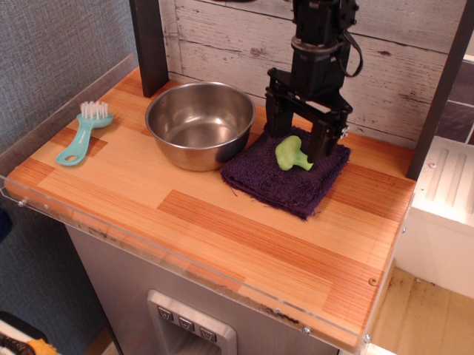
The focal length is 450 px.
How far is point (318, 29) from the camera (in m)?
0.371
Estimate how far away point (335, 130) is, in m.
0.399
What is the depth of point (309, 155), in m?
0.426
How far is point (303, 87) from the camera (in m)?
0.405
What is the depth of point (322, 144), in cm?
40.9
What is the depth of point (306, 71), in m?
0.395
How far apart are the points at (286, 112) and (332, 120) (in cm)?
7.1
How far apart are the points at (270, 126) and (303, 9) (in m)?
0.125
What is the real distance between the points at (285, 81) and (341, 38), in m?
0.063
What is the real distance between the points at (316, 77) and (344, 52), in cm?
3.5
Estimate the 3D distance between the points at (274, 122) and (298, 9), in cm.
11.6
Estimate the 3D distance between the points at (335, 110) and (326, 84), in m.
0.025
